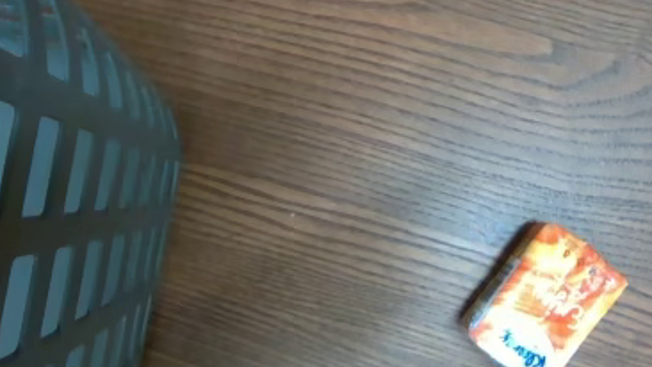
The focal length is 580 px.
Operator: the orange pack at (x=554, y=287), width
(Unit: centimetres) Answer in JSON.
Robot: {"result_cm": 7.7}
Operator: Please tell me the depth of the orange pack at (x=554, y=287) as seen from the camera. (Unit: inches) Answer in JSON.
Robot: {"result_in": 11.9}
